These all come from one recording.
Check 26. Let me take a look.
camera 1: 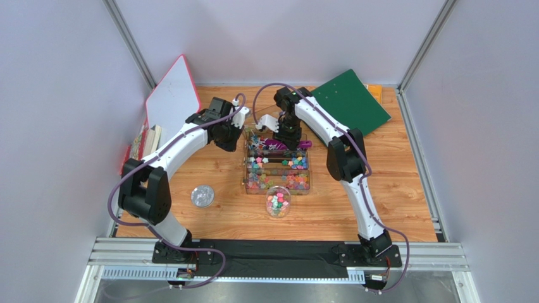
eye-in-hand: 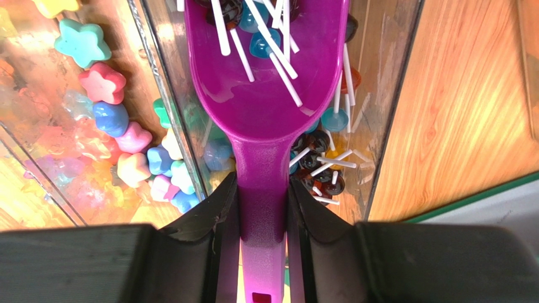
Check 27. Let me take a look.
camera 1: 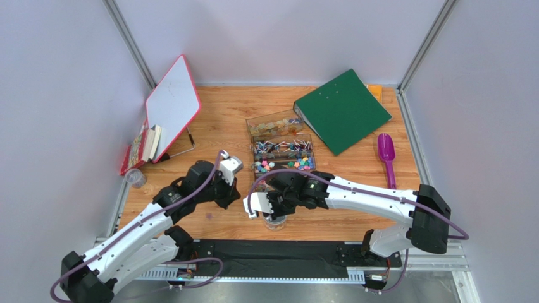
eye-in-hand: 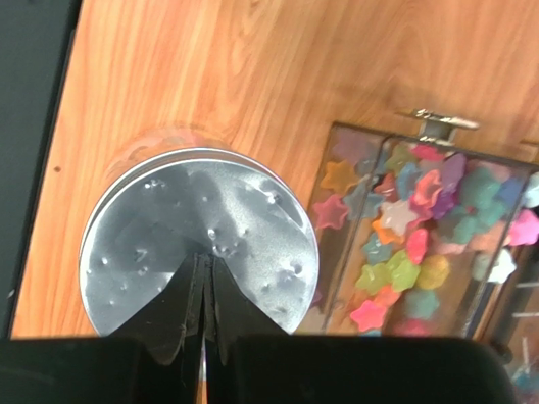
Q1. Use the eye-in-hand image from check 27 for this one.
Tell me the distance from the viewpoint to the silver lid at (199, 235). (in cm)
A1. 14.7

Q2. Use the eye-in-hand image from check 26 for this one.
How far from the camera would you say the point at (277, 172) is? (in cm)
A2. 11.1

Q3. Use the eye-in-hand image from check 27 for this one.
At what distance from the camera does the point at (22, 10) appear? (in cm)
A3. 19.4

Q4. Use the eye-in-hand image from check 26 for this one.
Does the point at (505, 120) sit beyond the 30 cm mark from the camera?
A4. no

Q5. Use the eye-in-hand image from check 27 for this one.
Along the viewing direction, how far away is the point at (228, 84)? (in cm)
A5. 23.5

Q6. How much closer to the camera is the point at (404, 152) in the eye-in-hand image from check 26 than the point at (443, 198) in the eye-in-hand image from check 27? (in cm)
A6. 9.1

